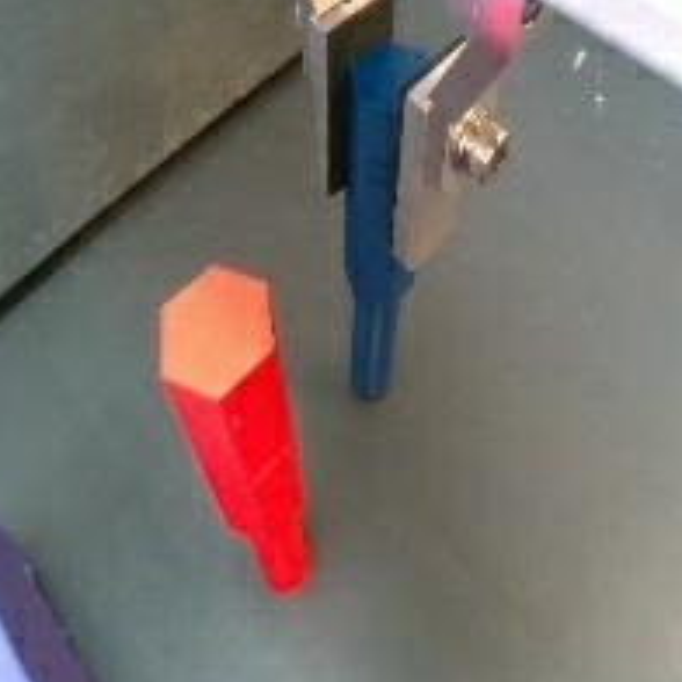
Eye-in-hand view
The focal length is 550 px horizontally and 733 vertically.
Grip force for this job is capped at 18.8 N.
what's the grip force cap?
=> 18.8 N
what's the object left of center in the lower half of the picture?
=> a red stepped hexagonal peg
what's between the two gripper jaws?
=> A blue peg is between the jaws.
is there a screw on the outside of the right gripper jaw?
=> Yes, there's a shiny screw on it.
The red post at (234, 415) is how far from the camera (centimeters)? Number only.
=> 10
distance camera the blue peg at (370, 294)
Report lengths in centimeters. Number only.
=> 17
